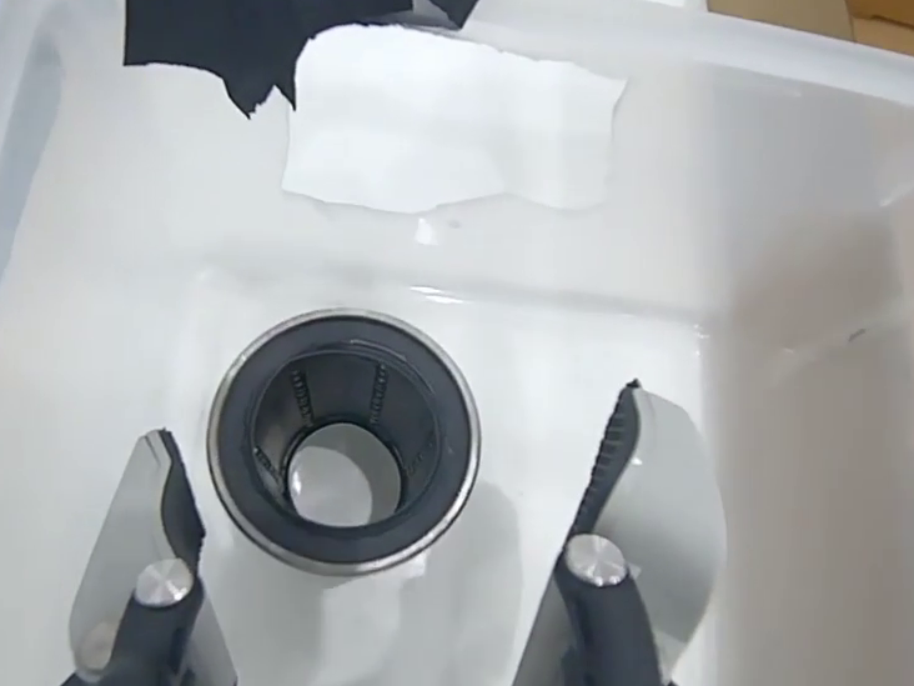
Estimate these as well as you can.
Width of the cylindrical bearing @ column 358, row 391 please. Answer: 5.0 centimetres or so.
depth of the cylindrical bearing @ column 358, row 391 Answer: Somewhere near 13.8 centimetres.
